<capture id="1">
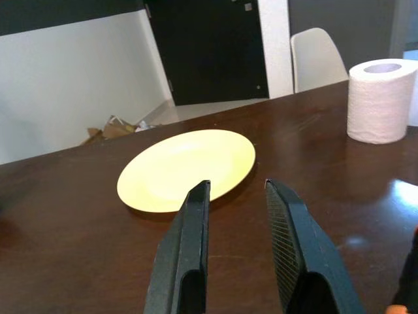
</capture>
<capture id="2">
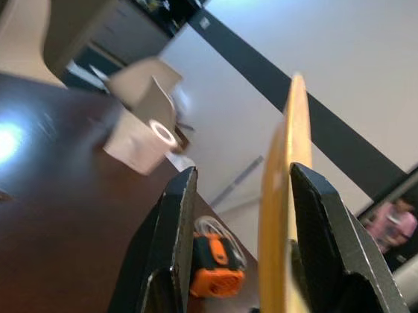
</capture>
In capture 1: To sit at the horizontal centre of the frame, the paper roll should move left.
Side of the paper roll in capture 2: left.
